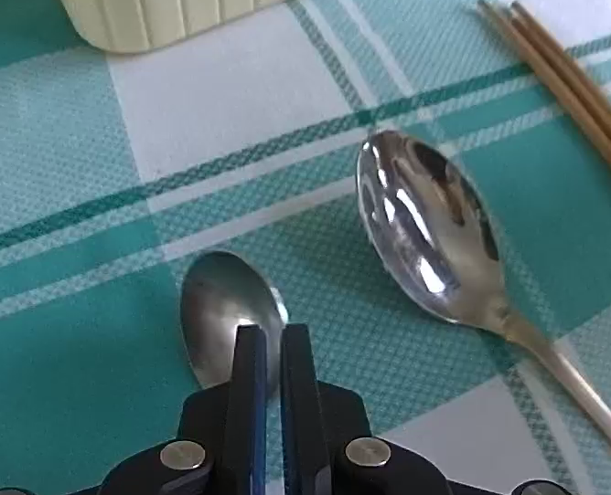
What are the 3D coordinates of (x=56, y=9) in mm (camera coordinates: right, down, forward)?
(-105, -100, 207)

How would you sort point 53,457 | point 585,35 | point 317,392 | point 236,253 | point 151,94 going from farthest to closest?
point 585,35 → point 151,94 → point 236,253 → point 53,457 → point 317,392

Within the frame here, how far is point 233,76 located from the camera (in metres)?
0.20

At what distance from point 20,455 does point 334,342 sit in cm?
9.5

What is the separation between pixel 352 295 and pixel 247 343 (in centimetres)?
5.6

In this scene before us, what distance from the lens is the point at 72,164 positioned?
176mm

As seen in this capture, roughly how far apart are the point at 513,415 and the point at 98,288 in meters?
0.13

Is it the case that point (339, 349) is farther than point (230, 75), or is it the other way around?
point (230, 75)

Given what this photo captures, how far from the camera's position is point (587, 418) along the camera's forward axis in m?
0.15

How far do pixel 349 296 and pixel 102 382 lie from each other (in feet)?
0.24

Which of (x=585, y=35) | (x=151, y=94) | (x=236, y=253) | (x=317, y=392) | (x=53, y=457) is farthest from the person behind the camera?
(x=585, y=35)

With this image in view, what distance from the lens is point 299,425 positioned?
0.09m

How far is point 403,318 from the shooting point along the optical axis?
0.531 feet

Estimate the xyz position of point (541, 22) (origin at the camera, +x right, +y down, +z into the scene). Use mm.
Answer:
(107, -98, 222)

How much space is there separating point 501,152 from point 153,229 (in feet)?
0.40

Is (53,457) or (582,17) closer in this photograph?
(53,457)

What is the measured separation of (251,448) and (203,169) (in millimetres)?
112

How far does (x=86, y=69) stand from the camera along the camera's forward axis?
0.19 meters

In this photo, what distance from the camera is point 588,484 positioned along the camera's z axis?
14.1 cm

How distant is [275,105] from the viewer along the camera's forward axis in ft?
0.62

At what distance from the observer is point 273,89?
0.19 metres

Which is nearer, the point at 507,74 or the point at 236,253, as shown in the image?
the point at 236,253

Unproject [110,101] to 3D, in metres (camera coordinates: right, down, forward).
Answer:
(-0.069, -0.051, 0.188)
